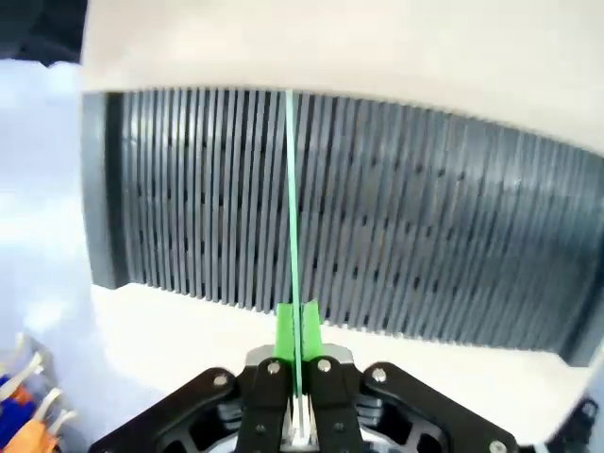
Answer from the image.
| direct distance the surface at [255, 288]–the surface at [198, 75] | 0.181 m |
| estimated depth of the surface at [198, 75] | 0.249 m |
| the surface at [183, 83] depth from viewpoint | 0.254 m |
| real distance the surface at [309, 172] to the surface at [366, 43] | 0.105 m |
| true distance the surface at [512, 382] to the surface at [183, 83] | 0.405 m |
